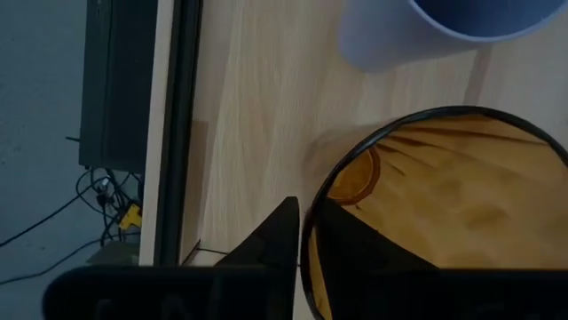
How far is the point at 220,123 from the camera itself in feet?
0.75

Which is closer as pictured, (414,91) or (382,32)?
(382,32)

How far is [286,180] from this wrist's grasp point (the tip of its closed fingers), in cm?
12.8

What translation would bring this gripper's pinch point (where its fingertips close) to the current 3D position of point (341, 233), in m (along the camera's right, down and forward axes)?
(0.005, 0.000, -0.033)

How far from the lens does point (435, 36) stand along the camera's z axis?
0.11m

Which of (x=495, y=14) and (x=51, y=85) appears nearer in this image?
(x=495, y=14)

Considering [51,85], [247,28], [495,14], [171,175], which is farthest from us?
[51,85]

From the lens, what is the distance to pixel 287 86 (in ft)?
0.74

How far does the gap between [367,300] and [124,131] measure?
0.63 m

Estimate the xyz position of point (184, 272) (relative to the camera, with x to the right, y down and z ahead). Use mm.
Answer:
(-13, 14, 35)

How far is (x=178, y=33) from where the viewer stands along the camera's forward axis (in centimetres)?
24.2

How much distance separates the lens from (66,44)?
3.253 ft

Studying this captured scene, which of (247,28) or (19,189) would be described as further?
(19,189)

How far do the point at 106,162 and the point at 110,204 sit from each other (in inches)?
22.50

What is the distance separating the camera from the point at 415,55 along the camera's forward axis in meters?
0.14

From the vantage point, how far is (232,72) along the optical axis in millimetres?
222

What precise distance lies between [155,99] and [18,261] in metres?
1.35

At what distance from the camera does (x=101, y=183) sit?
3.480 feet

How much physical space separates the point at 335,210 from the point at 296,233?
1.8 centimetres

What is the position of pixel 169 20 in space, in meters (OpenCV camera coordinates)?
(-0.098, -0.118, 0.238)

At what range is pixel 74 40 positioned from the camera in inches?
38.96

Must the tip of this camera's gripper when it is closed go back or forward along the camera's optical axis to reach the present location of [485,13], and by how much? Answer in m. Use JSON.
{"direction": "forward", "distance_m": 0.020}

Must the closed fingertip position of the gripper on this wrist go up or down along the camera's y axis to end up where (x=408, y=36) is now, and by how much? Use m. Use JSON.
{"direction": "up", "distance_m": 0.073}

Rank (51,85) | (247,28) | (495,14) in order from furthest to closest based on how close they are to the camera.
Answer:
(51,85), (247,28), (495,14)

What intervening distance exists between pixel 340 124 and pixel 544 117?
21.4 cm

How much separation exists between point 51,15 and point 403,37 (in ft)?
4.24

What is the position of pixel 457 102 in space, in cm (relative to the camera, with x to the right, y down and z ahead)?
(13.8, -4.8, 22.9)
